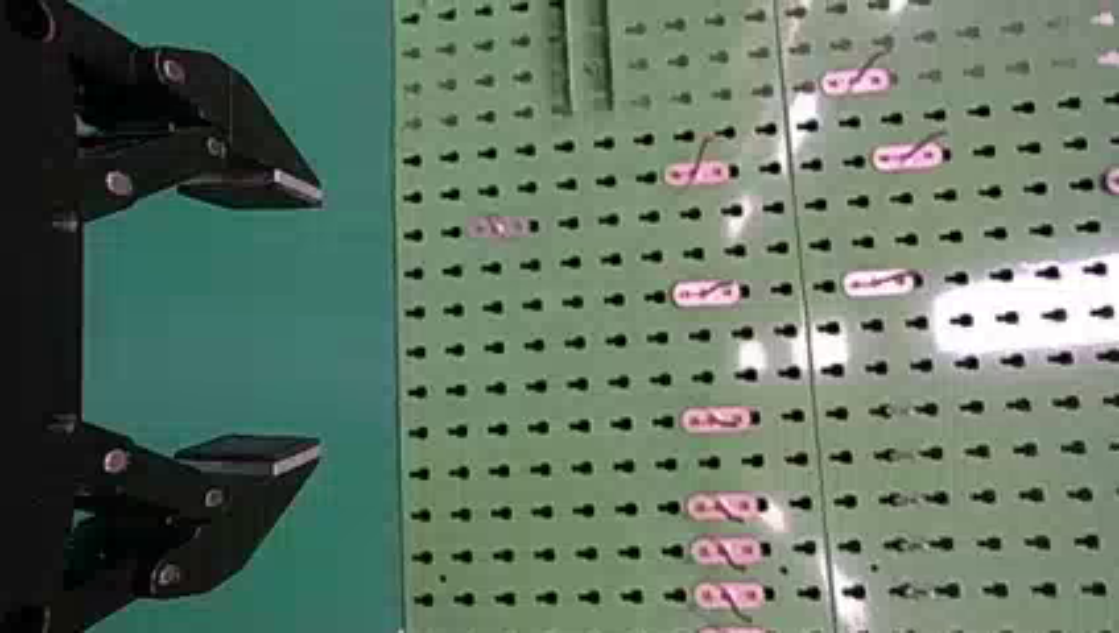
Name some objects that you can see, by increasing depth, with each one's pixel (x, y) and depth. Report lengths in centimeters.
1. pink plastic hook: [708, 594]; 63.4 cm
2. pink plastic hook: [711, 549]; 63.9 cm
3. pink plastic hook: [705, 507]; 64.4 cm
4. pink plastic hook: [888, 280]; 65.0 cm
5. pink plastic hook: [713, 420]; 65.3 cm
6. pink plastic hook: [893, 159]; 66.3 cm
7. green perforated metal panel: [716, 315]; 66.6 cm
8. pink plastic hook: [700, 294]; 67.1 cm
9. pink plastic hook: [843, 80]; 67.8 cm
10. pink plastic hook: [703, 172]; 68.5 cm
11. pink plastic hook: [494, 228]; 70.6 cm

